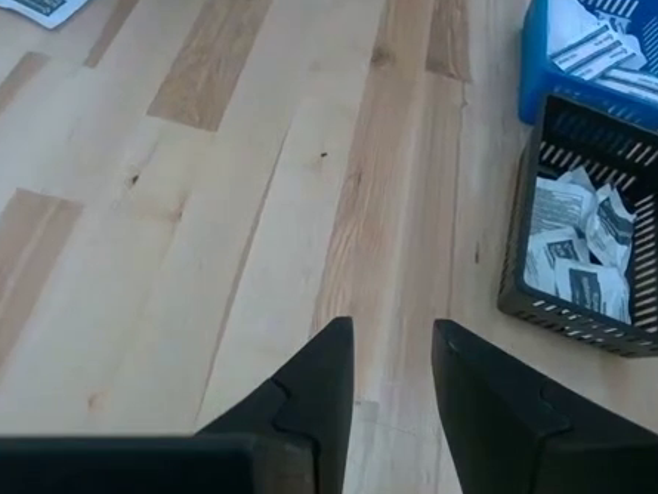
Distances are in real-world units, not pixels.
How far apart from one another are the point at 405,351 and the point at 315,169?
0.128 meters

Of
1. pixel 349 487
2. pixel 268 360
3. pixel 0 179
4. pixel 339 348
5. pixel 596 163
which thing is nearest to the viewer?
pixel 339 348

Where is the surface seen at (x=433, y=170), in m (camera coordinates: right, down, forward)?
(0.072, -0.052, 0.325)

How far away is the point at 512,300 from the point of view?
0.256 meters

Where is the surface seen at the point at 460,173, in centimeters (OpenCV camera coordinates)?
(9.1, -5.0, 32.8)

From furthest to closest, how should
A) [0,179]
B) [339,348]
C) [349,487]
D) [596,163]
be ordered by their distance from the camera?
1. [596,163]
2. [0,179]
3. [349,487]
4. [339,348]

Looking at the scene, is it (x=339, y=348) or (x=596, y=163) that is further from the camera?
(x=596, y=163)

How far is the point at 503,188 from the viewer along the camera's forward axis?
1.076 ft

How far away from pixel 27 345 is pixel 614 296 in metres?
0.317

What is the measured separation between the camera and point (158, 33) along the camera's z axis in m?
0.345

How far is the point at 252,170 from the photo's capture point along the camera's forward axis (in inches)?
11.86

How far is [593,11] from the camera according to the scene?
406 mm

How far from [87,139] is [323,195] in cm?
14.4

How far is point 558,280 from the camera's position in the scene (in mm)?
279

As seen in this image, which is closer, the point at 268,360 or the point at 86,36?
the point at 268,360

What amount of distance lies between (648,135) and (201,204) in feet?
0.939

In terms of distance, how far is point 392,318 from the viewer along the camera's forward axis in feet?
0.876

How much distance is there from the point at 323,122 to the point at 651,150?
0.219 m

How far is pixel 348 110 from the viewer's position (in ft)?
1.115

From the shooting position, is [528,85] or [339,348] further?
[528,85]

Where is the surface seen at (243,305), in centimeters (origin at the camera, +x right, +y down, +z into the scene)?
(-4.5, 3.1, 25.8)

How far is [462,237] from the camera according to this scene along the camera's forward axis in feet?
0.991

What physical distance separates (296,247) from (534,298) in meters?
0.132
